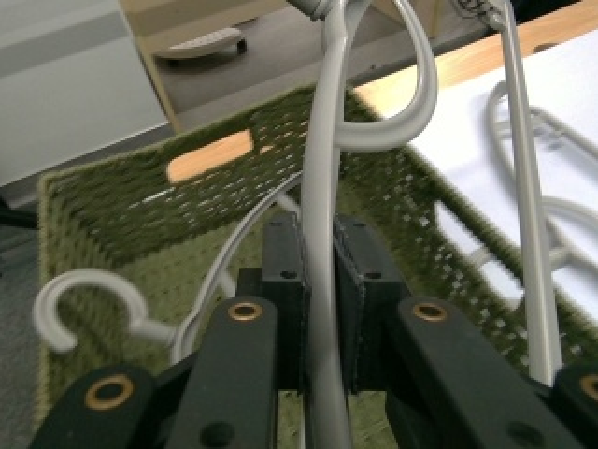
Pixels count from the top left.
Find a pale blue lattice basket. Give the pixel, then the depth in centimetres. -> The camera can't see the pale blue lattice basket from here.
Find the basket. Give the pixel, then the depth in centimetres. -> (111, 204), 34.1 centimeters
